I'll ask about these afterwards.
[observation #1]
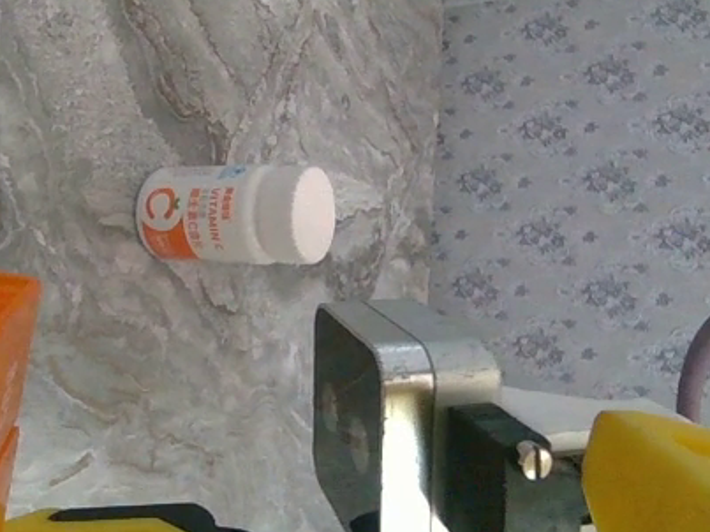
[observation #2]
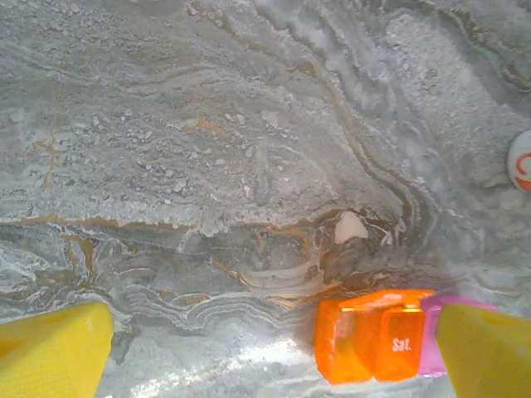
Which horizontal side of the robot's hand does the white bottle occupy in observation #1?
left
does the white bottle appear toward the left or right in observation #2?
right
